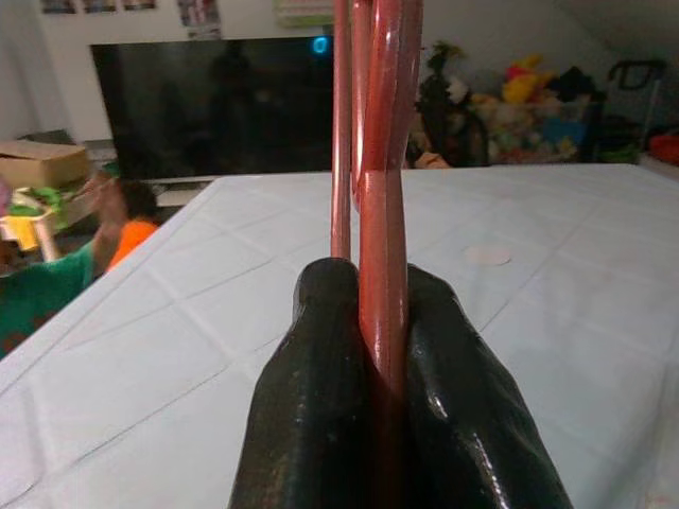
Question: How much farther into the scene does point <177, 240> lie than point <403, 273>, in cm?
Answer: 46.0 centimetres

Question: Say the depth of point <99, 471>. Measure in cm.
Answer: 22.4 centimetres

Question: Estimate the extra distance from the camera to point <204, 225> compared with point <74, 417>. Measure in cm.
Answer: 32.3 centimetres

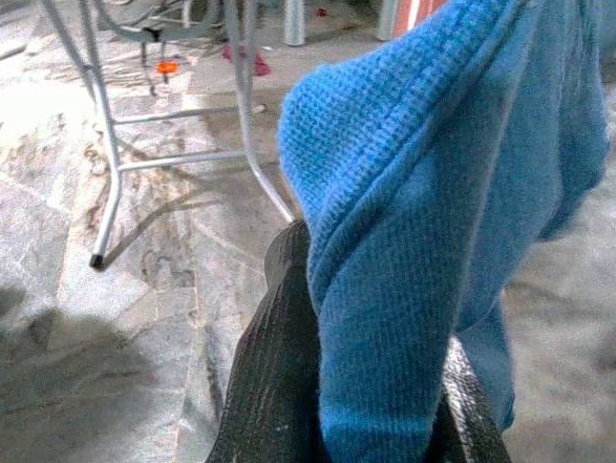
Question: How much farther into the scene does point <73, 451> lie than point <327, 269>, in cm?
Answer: 72.1 centimetres

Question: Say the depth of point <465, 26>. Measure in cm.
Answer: 5.7 centimetres

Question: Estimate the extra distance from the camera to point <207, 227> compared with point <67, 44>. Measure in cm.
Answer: 25.1 centimetres

